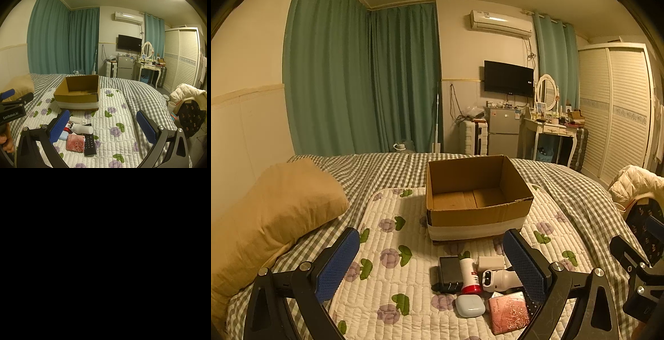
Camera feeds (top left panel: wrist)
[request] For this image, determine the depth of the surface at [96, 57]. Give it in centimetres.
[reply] 229.0
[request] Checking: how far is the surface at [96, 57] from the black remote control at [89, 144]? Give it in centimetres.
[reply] 234.1
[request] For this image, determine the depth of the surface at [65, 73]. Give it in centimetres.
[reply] 212.6
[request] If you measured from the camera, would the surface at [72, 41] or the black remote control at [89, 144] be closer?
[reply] black remote control at [89, 144]
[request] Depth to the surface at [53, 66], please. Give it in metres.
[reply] 1.466
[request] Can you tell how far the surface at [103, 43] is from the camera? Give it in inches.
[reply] 83.0
